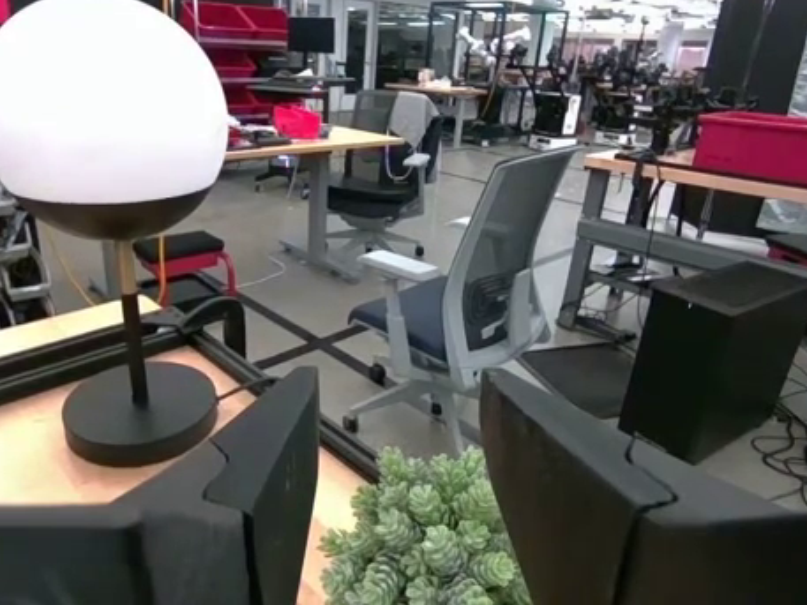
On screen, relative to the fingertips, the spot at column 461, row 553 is lower.
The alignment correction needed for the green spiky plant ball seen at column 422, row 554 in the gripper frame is 3.2 centimeters to the right and 17.6 centimeters down.
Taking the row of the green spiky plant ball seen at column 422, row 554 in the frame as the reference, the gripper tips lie above it.
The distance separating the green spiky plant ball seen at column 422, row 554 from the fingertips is 22.3 centimeters.
